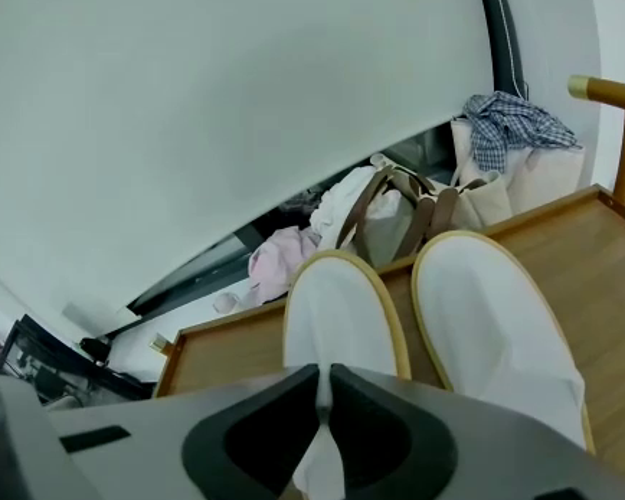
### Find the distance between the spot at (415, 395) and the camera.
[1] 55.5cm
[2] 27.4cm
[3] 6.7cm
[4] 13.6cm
[3]

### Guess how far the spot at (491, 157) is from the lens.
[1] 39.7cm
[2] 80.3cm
[1]

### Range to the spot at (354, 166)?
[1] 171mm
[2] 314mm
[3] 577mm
[3]

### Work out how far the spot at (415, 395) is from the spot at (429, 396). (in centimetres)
0.6cm

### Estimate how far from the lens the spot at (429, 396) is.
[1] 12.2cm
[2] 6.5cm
[2]

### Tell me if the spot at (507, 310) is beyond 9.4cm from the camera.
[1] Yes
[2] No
[1]

